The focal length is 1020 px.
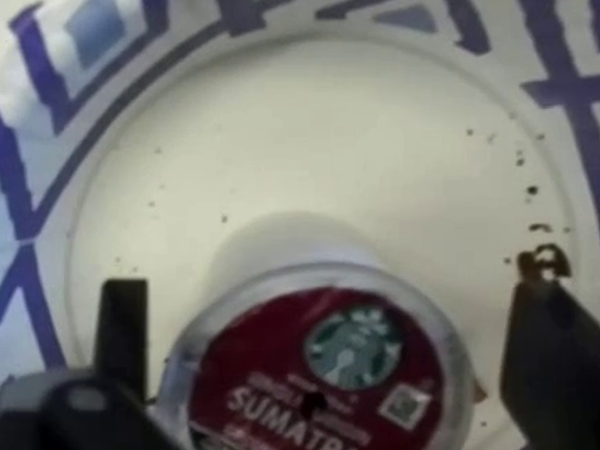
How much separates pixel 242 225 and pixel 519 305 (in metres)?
0.057

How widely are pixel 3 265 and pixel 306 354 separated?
5.6cm

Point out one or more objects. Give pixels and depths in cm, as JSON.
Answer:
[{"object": "red-lidded coffee pod", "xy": [311, 407], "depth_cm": 16.3}, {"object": "patterned plate", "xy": [338, 112], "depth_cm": 19.4}]

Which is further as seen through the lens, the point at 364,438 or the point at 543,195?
the point at 543,195

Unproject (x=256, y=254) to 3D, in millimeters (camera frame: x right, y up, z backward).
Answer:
(-9, -6, -202)

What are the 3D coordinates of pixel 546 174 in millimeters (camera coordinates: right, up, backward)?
(45, 9, -200)

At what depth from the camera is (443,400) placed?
16.5 centimetres

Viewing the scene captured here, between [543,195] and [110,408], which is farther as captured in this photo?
[543,195]

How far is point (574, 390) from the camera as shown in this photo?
14.8cm

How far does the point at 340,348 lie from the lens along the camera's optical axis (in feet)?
0.523

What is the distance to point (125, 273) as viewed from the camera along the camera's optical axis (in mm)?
201

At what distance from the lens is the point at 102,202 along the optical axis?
19.4 centimetres

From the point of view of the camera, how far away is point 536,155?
7.82 inches

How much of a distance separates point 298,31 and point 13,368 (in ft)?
0.261

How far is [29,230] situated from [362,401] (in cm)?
6.5

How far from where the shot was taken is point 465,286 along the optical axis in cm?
20.7

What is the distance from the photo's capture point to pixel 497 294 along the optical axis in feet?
0.683
